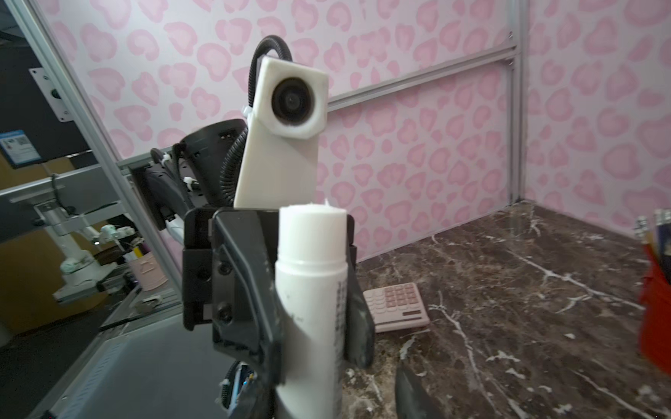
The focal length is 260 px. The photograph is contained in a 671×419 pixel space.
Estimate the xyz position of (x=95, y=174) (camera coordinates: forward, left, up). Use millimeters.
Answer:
(644, 607, 81)

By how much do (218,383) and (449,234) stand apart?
629 mm

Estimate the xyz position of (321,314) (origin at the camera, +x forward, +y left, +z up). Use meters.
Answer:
(0.079, 0.004, -0.031)

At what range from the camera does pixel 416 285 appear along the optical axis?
0.568 meters

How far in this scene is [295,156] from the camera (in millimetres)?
154

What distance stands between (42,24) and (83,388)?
2.307ft

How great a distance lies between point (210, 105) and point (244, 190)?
556 millimetres

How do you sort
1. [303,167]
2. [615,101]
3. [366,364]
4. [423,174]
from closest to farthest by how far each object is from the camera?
[366,364]
[303,167]
[615,101]
[423,174]

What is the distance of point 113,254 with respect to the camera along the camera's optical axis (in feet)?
3.428

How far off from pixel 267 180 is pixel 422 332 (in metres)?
0.424

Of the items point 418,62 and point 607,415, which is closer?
point 607,415

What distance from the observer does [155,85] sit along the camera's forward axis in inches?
22.57

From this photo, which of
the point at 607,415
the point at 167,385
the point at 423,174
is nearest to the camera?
the point at 607,415

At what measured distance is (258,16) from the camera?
22.77 inches

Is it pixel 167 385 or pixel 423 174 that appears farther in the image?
pixel 423 174

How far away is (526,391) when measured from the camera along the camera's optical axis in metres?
0.337

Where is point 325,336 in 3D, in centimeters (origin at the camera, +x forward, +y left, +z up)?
(8.0, 0.3, -3.8)

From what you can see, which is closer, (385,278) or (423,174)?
(385,278)

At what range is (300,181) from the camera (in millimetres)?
161

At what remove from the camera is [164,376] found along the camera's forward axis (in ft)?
1.689

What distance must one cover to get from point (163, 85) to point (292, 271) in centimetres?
68.0

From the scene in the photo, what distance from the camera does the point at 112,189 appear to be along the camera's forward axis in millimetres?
674

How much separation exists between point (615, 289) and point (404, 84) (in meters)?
0.561
